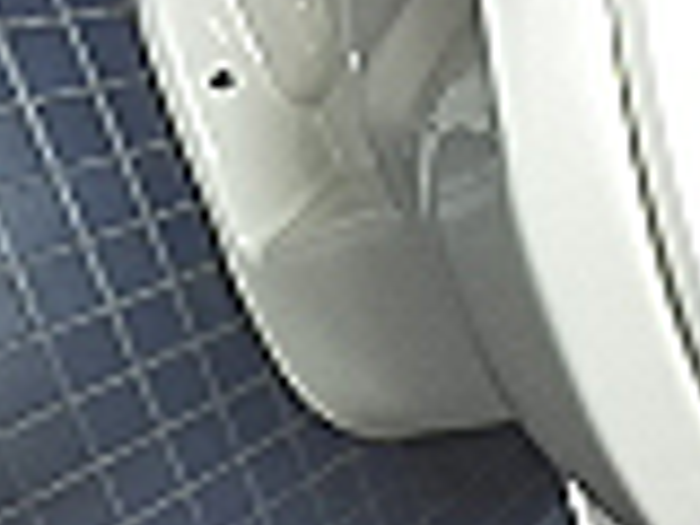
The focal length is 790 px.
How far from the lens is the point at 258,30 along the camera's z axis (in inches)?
25.22

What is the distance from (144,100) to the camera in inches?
25.07

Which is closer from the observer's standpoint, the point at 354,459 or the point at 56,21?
the point at 56,21

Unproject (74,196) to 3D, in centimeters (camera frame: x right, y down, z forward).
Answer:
(-19.8, -4.6, 60.1)

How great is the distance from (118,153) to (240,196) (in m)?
0.09

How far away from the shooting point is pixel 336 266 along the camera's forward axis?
589mm

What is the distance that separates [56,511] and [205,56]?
0.35 metres

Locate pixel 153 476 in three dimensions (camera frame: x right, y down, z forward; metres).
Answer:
(-0.151, 0.166, 0.614)

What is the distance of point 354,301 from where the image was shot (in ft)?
1.96

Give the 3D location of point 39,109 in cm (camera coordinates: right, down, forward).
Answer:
(-21.7, -10.7, 59.4)

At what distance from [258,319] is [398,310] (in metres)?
0.14

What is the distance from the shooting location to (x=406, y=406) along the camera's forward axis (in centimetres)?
63.1

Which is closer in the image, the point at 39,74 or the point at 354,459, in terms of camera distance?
the point at 39,74

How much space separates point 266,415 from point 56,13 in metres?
0.34

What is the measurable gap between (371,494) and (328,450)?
0.07 m

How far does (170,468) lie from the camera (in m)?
0.62

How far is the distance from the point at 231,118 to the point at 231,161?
0.03 metres

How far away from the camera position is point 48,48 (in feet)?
1.97

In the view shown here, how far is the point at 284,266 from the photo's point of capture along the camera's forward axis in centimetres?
61.7

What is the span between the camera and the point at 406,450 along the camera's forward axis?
756 mm
